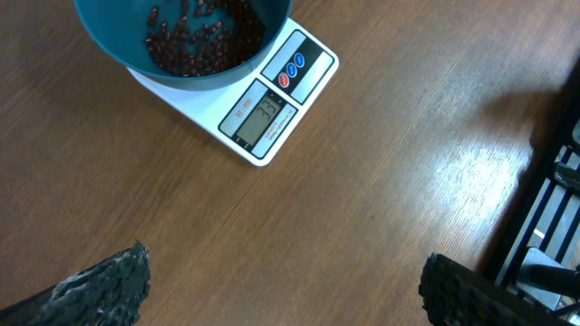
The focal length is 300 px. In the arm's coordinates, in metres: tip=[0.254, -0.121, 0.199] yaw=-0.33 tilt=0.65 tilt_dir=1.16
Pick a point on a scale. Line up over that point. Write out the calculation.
Scale: pixel (250, 112)
Spot straight below the gripper: (275, 235)
Offset right in the image ≈ -0.028 m
Offset up in the image ≈ 0.122 m
Image right, in the arm's axes = (cos(yaw), sin(yaw)) = (cos(-0.33), sin(-0.33)) = (0.946, -0.324)
Image up, in the arm's axes = (-sin(yaw), cos(yaw)) = (0.324, 0.946)
Move = offset right × image right + offset up × image up = -0.028 × (0.946, -0.324) + 0.122 × (0.324, 0.946) = (0.013, 0.124) m
New position = tip + move = (0.254, -0.121) + (0.013, 0.124) = (0.267, 0.003) m
Distance to move = √(0.013² + 0.124²) = 0.125 m
Lined up to begin with (within 0.02 m)? 0.125 ≥ 0.02, so no
